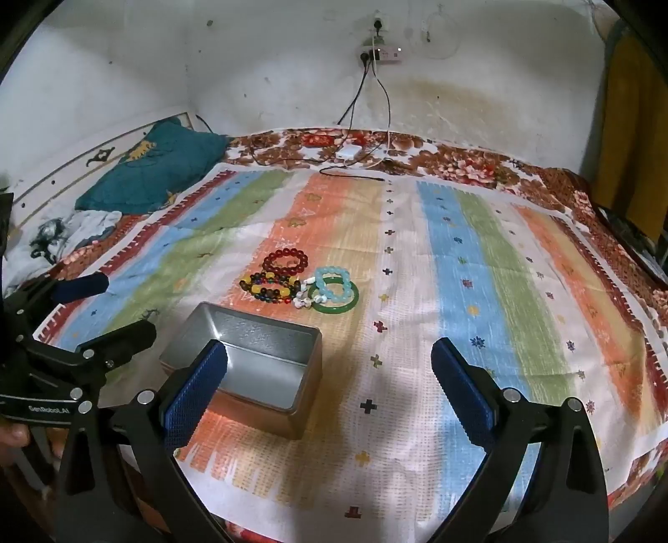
<question>What's the spatial distance between the spot at (275, 153) and the striped cloth @ (501, 293)? I need it in millimeters.</question>
<answer>Approximately 900 millimeters.</answer>
<question>How much farther from the viewer is the white charger @ (349, 153) than the teal pillow @ (159, 171)? I need it in millimeters.</question>
<answer>The white charger @ (349, 153) sits 258 millimeters further back.</answer>
<question>Looking at this photo, is the striped cloth @ (501, 293) or the open empty metal tin @ (255, 368) farther from where the picture was taken?</question>
<answer>My answer is the striped cloth.</answer>
